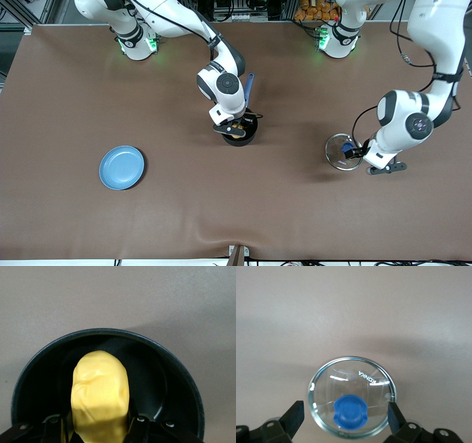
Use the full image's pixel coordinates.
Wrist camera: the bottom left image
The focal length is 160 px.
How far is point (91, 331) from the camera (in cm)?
11.0
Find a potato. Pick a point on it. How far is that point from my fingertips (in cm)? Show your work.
Where the fingertips would meet: at (101, 405), depth ≈ 16.4 cm
Potato: at (99, 379), depth ≈ 11.8 cm
Forward = object depth − fingertip depth = 11.8 − 16.4 = -4.6 cm
Right of the fingertips ≈ 0.1 cm
Down from the fingertips ≈ -3.6 cm
Distance = √(forward² + right² + down²) = √((-4.6)² + 0.1² + (-3.6)²) = 5.8 cm
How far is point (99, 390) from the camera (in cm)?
11.6
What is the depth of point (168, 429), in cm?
10.1
